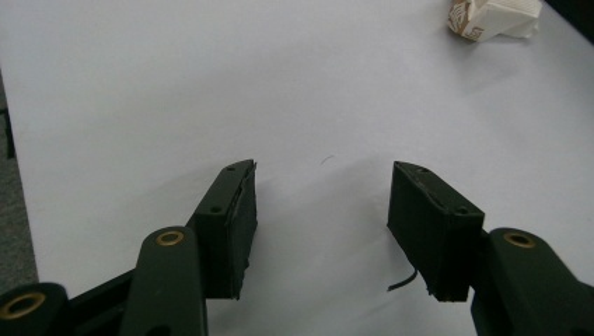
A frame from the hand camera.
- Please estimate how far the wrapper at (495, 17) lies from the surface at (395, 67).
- 1.8 inches
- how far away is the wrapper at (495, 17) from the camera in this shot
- 5.2 inches
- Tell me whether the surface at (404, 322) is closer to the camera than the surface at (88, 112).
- yes
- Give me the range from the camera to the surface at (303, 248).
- 4.3 inches
